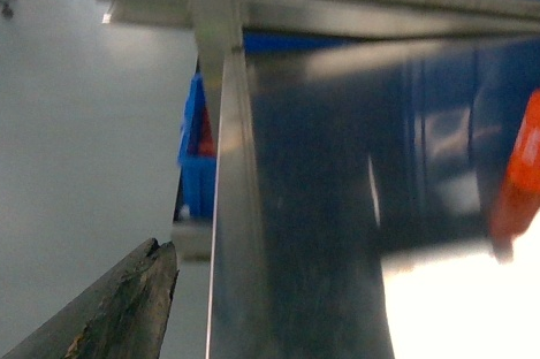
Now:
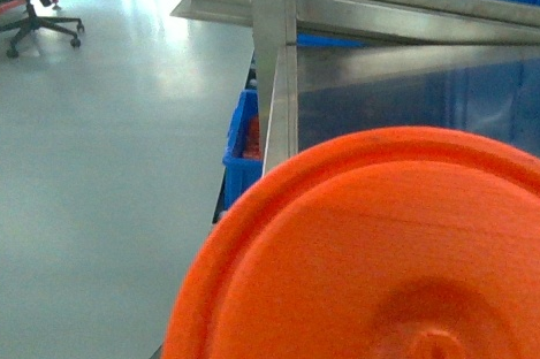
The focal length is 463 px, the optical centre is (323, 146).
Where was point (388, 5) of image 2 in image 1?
[338, 0]
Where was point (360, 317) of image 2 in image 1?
out of view
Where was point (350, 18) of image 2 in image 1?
[299, 19]
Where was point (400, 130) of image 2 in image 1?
moved
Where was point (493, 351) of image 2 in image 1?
out of view
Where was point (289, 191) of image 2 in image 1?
moved
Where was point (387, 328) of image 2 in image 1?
out of view
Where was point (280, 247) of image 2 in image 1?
out of view
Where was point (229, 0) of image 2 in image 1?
[166, 3]
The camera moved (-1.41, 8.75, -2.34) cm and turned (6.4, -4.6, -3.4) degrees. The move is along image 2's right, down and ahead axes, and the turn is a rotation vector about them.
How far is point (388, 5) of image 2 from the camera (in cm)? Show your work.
Same point in image 1: (338, 0)
Lens distortion: small
Corrected for the turn = (338, 0) rotated by (-6.4, 4.6, 3.4) degrees = (381, 57)
Disparity in y = 57 − 5 = 52 px
Pixels from centre = 57 − 146 = -89 px
Depth = (focal length × move down − pixels from centre × move ahead) ÷ disparity = (463 × 8.75 − (-89) × (-2.34)) ÷ 52 = (4051.25 − 208.26) ÷ 52 = 3842.99 ÷ 52 = 73.9 cm
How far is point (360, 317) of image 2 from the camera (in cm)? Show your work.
Same point in image 1: out of view, so can't triangulate
Estimated depth ≈ 7.2 cm
